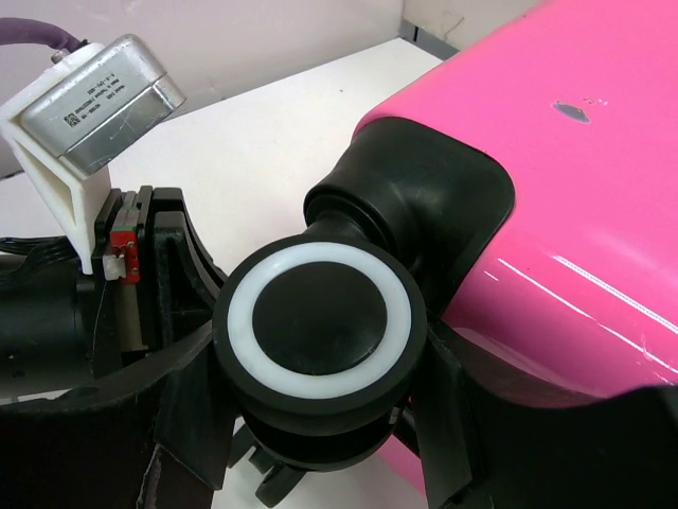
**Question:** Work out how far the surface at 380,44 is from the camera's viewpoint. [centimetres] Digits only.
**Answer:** 73.8

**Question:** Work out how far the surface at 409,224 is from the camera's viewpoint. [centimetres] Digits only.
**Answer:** 14.3

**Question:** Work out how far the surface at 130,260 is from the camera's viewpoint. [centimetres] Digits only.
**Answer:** 14.3

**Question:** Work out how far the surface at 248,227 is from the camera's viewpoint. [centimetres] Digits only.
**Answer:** 43.1

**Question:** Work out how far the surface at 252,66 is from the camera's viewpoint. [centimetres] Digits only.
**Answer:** 62.4

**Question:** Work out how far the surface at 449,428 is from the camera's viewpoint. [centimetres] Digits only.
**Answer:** 8.4

